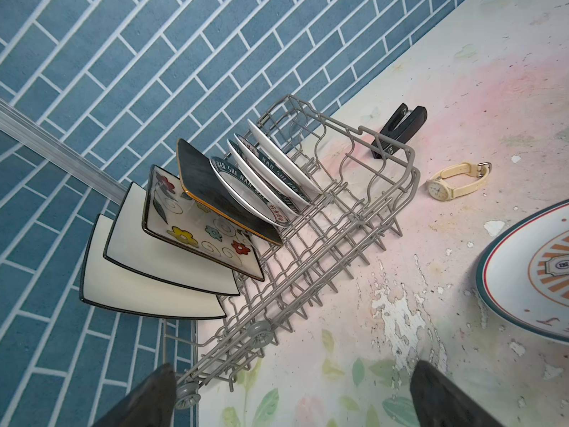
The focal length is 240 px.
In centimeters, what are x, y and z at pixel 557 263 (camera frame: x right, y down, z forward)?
(25.7, 4.4, 21.3)

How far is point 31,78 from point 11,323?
1.362 ft

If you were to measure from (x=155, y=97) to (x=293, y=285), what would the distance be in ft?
1.559

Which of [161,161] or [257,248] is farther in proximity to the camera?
[161,161]

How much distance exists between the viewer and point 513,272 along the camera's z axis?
22.5 centimetres

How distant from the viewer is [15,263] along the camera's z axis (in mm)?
360

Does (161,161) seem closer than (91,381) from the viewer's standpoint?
No

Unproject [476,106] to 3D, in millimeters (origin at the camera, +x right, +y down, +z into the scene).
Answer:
(301, -155, 373)

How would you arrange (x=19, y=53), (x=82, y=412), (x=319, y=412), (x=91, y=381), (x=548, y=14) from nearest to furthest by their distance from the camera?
(x=319, y=412)
(x=82, y=412)
(x=91, y=381)
(x=548, y=14)
(x=19, y=53)

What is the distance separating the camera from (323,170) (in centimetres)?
49.8

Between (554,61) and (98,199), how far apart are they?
85.0cm

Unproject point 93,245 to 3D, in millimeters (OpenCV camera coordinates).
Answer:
(-305, 49, 396)

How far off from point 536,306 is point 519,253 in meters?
0.053

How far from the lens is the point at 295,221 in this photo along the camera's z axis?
45.9 cm

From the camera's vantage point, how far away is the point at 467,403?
0.214ft

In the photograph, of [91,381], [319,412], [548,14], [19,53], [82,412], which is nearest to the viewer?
[319,412]

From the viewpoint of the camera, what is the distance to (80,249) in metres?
0.447

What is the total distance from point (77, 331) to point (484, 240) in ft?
1.845

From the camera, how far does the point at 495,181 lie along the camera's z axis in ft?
0.966

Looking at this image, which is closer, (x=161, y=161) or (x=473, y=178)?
(x=473, y=178)

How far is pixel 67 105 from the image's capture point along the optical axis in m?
0.511

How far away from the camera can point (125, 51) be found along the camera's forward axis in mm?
491

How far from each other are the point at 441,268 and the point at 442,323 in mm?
60
